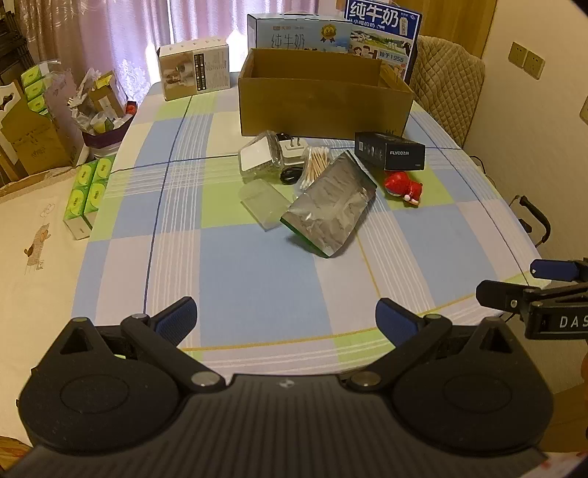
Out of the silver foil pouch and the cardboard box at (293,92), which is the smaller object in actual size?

the silver foil pouch

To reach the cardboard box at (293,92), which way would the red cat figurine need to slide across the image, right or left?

left

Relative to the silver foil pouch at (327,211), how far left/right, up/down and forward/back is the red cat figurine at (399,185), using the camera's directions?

12.6 cm to the right, 4.9 cm up, 6.3 cm forward

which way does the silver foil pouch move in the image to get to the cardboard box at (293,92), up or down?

up

